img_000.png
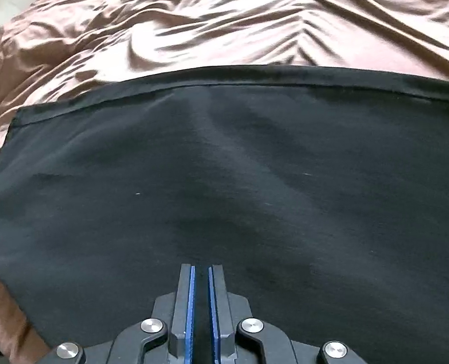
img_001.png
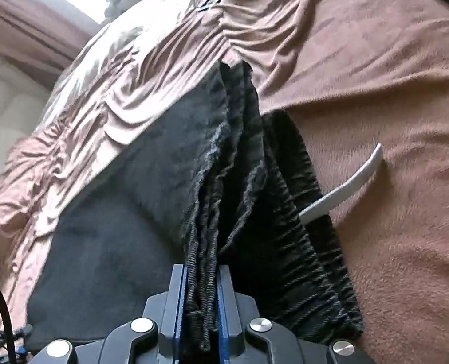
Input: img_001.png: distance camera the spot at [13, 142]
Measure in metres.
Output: 1.143 m
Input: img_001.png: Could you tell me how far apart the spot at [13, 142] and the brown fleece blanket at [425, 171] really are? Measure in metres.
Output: 1.592 m
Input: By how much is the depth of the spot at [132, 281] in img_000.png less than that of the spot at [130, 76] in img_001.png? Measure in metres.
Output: 0.458 m
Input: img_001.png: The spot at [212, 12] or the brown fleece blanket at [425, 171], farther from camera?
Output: The spot at [212, 12]
